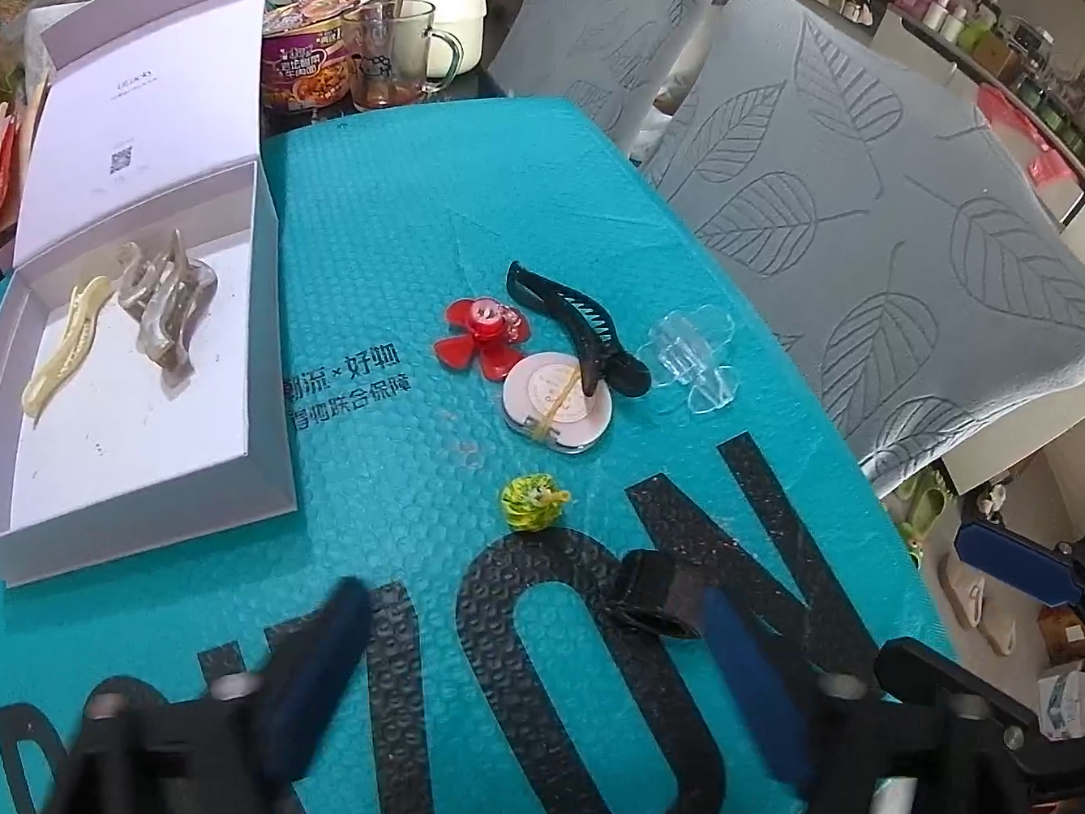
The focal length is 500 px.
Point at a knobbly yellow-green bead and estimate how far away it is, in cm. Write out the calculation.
Position in the image: (533, 500)
Edges: (502, 512), (568, 491)
Apparent size = sqrt((568 - 502)**2 + (512 - 491)**2) = 69 px
True size ~ 2.9 cm
Depth = focal length * true size / apparent size = 500 * 2.9 / 69 = 21.0 cm
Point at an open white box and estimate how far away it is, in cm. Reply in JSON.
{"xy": [130, 458], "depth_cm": 20.8}
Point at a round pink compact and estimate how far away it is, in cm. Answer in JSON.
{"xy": [558, 401], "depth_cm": 24.0}
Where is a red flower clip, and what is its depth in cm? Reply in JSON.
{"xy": [484, 335], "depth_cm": 24.8}
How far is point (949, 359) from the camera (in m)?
0.271
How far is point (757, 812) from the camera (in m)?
0.170
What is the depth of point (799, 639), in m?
0.211
